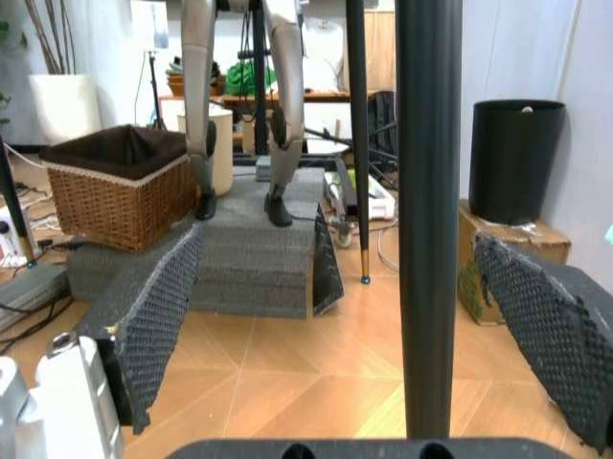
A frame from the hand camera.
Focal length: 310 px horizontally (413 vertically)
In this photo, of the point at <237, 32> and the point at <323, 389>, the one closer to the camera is the point at <323, 389>.
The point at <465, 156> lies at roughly 134.0 cm from the camera.
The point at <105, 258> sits 93.0 cm from the camera.
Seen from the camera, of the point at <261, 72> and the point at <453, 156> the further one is the point at <261, 72>.
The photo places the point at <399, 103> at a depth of 23.8 cm.
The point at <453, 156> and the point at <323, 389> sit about 55.1 cm from each other.
